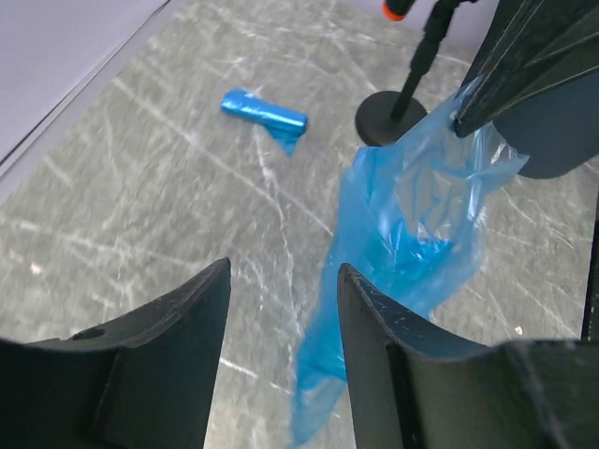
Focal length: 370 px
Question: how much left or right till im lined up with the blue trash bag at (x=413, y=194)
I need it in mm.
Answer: 62 millimetres right

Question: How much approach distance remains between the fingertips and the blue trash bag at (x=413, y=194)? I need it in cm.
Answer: ~4.6 centimetres

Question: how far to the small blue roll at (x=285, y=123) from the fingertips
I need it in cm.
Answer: ~38.7 centimetres

